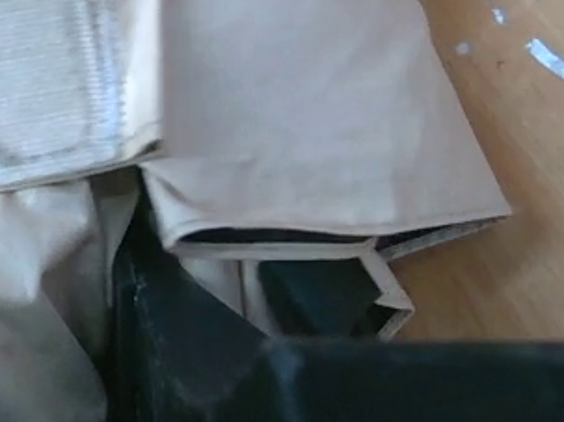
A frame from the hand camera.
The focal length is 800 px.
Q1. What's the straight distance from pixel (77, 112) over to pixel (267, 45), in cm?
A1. 2.9 cm

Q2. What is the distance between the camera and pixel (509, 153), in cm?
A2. 14.3 cm

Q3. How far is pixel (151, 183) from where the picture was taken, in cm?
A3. 10.4 cm

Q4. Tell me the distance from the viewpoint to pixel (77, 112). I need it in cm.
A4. 10.3 cm

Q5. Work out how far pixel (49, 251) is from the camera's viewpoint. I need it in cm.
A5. 10.3 cm

